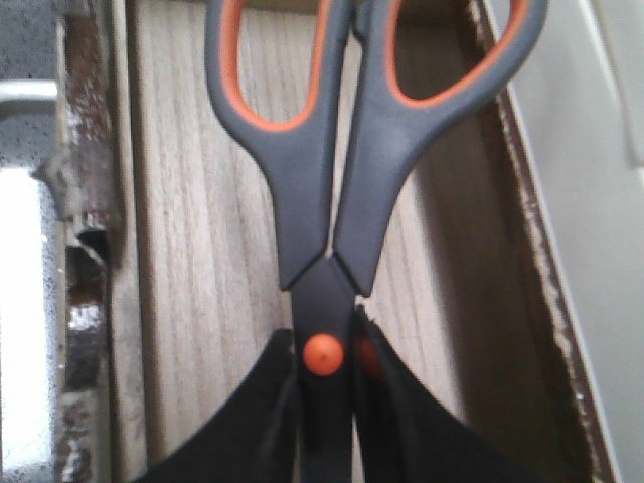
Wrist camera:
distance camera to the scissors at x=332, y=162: 4 inches
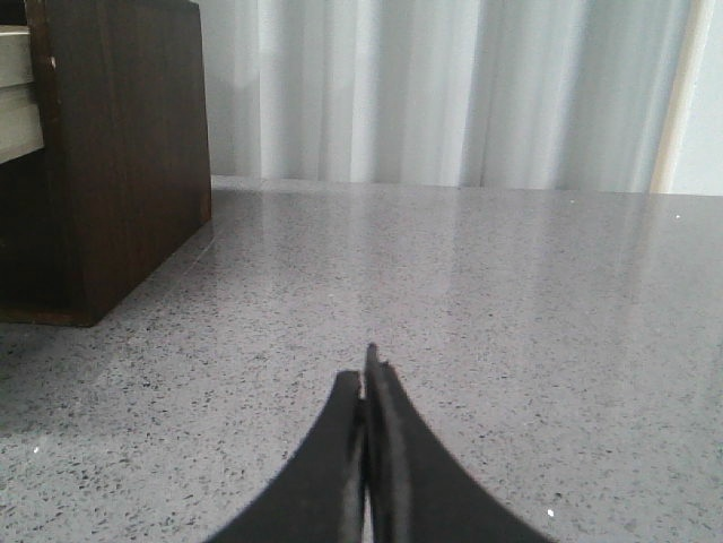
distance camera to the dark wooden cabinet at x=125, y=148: 15 inches
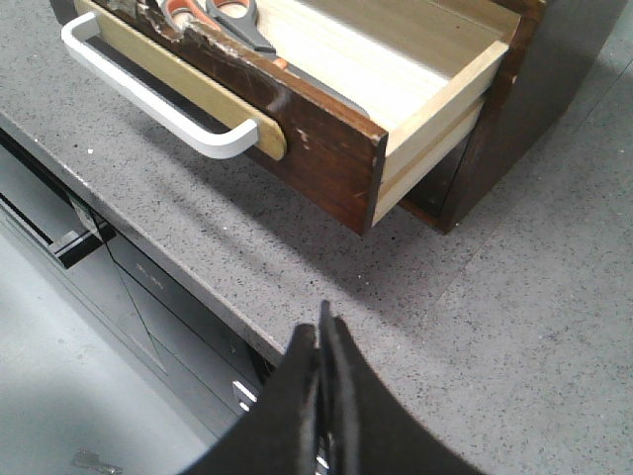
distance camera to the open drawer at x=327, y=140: 10 inches
